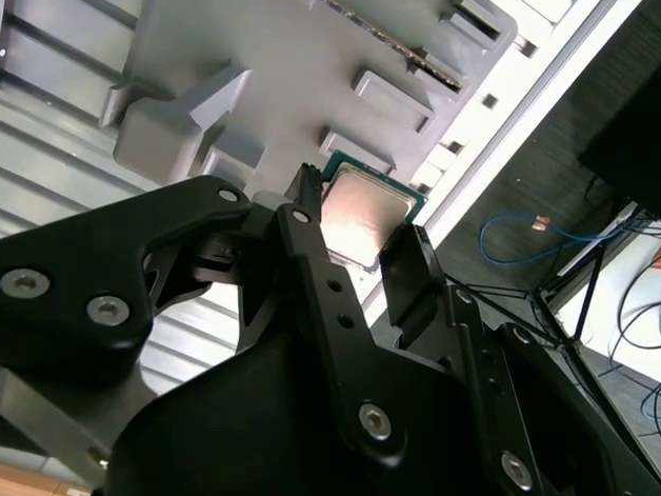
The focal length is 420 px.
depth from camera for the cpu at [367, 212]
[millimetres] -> 147 mm
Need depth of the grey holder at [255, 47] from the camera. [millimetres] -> 276 mm
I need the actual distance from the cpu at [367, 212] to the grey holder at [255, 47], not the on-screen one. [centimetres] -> 18.8 cm
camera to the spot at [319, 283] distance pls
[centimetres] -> 8.6 cm
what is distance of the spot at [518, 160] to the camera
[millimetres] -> 1212 mm
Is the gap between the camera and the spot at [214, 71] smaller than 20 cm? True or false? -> False
